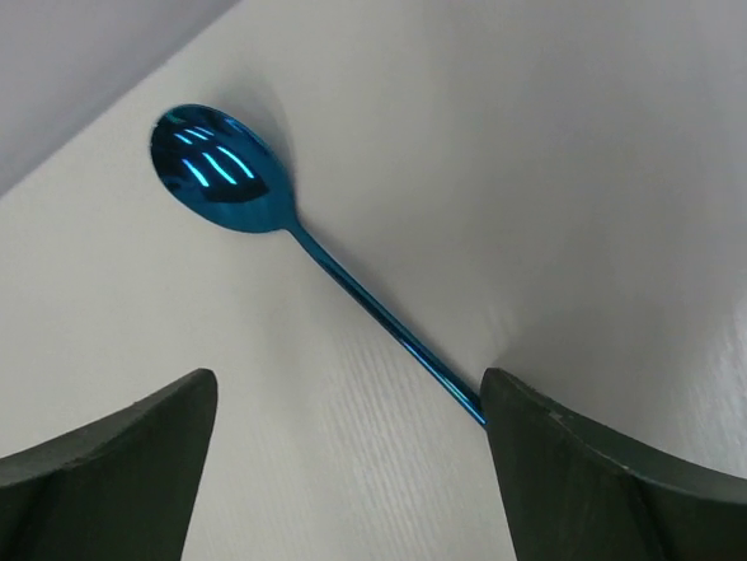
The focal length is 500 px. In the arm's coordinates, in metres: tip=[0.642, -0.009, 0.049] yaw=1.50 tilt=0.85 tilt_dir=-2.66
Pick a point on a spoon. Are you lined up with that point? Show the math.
Spoon: at (228, 172)
Where the gripper would land if it went straight down: (385, 358)
Error right in the picture ≈ -0.050 m
Error up in the picture ≈ 0.062 m
Picture right, in the arm's axes = (cos(yaw), sin(yaw)) = (cos(1.50), sin(1.50)) = (0.071, 0.997)
Picture up, in the arm's axes = (-sin(yaw), cos(yaw)) = (-0.997, 0.071)
Move = error right · picture right + error up · picture up = -0.050 · (0.071, 0.997) + 0.062 · (-0.997, 0.071) = (-0.065, -0.045) m
New position = tip + move = (0.642, -0.009) + (-0.065, -0.045) = (0.577, -0.054) m
Distance to move = √((-0.065)² + (-0.045)²) = 0.079 m
Lined up (within 0.02 m)? 0.079 ≥ 0.02, so no
